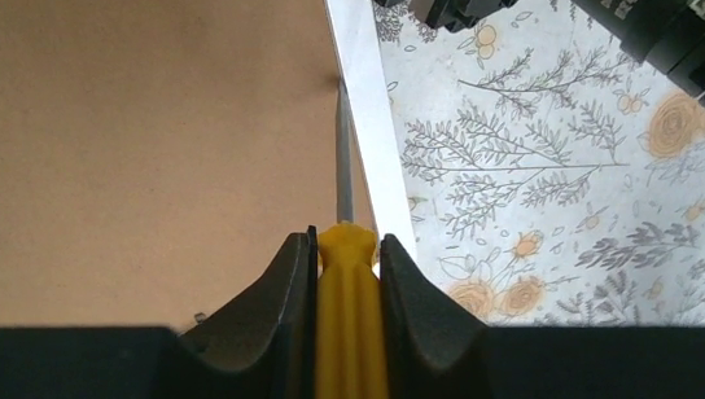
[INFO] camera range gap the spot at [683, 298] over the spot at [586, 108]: 111 millimeters
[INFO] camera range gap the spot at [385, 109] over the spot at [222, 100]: 47 millimeters
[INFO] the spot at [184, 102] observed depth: 212 millimeters
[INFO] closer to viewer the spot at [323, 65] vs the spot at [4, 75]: the spot at [4, 75]
